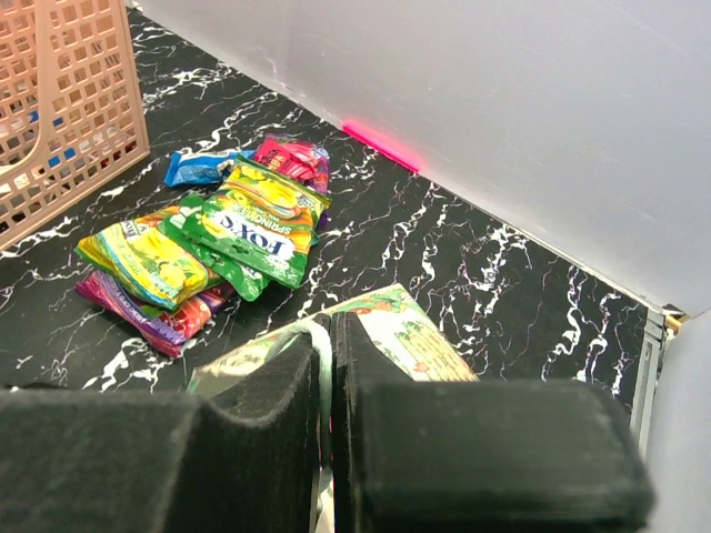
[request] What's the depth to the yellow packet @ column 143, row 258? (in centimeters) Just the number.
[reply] 43.8
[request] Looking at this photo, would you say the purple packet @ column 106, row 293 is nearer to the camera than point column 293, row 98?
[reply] Yes.
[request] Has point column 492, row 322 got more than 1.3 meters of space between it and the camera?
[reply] No.
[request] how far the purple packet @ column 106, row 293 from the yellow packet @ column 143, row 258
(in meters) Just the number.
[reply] 0.060
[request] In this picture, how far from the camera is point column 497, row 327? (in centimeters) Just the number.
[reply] 58.1
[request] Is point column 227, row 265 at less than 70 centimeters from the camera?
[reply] Yes.
